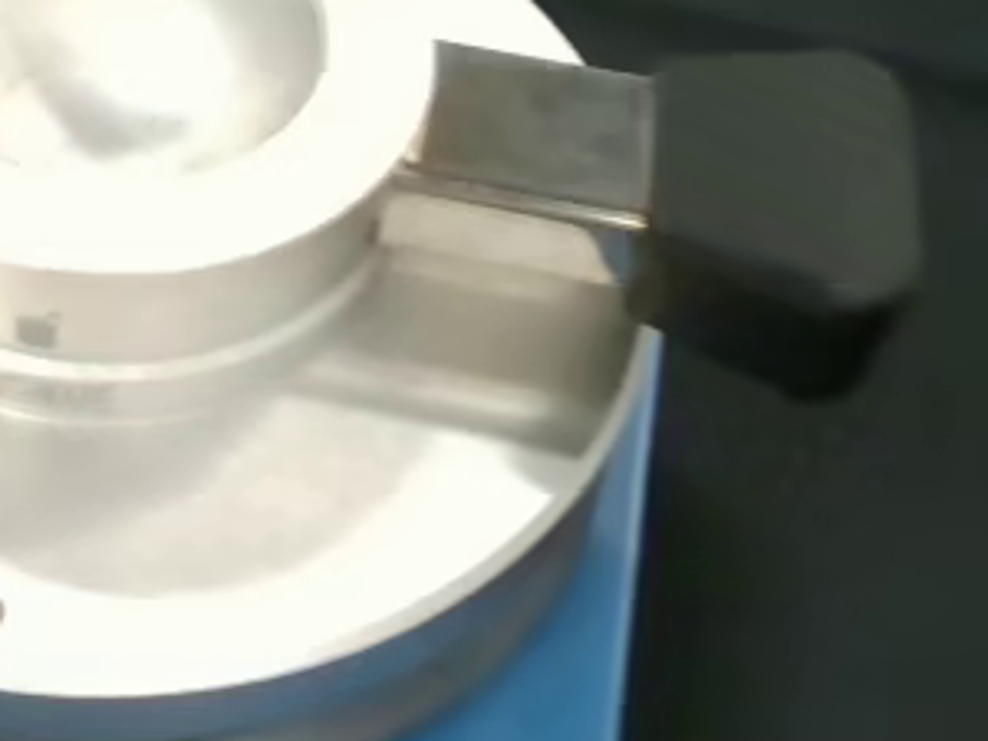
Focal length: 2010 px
1. What width must the gripper clear to close on the black handle at x=778, y=261?
About 1.2 in
